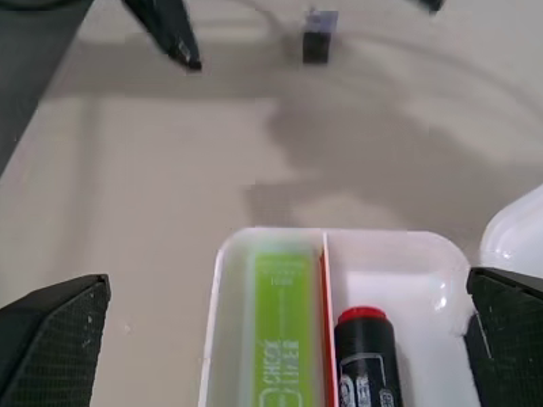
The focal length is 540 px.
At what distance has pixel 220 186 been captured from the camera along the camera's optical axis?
24.5 cm

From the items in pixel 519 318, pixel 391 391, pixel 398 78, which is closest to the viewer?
pixel 519 318

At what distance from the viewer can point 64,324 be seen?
77 mm

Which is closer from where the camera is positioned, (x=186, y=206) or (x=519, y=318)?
(x=519, y=318)

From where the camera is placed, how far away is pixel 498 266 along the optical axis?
0.186 metres

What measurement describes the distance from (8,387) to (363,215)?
19.0 centimetres

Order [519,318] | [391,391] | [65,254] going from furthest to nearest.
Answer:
[65,254] → [391,391] → [519,318]

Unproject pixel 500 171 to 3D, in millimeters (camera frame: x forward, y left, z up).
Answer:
(255, -106, 14)

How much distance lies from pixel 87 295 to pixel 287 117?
0.207 m

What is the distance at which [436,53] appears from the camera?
0.330 metres

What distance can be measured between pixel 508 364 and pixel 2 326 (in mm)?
79

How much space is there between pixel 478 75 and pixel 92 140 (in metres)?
0.215

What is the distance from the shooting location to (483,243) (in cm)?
19.1

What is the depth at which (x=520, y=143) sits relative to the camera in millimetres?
270

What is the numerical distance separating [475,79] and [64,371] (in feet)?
0.957

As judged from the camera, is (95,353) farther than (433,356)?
No

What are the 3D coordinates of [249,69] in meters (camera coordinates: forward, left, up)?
(0.313, 0.013, 0.076)

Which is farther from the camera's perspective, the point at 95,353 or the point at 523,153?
the point at 523,153

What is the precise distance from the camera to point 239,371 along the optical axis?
16.6 cm

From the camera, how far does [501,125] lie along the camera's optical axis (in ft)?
0.919

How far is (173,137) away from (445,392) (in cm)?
17.4

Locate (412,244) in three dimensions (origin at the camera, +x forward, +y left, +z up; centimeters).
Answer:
(19.7, -5.1, -1.5)

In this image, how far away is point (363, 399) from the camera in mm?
151
